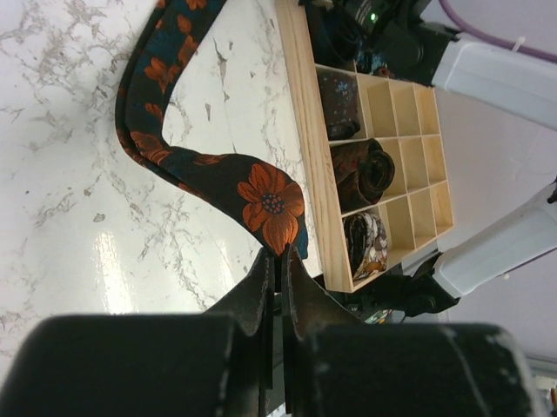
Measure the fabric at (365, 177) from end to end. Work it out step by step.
Actual size ≈ 9.5 cm
Edges: (358, 142), (371, 204)
Apparent size = sqrt((371 - 358)^2 + (204 - 142)^2) = 63 px
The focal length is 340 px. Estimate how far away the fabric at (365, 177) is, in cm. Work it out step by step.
Depth = focal length * actual size / apparent size = 340 * 9.5 / 63 = 51.3 cm
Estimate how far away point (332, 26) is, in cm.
48.3
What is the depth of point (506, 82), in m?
0.34
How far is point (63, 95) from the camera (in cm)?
30.3
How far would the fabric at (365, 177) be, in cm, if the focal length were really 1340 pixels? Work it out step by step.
Depth = focal length * actual size / apparent size = 1340 * 9.5 / 63 = 202.1 cm
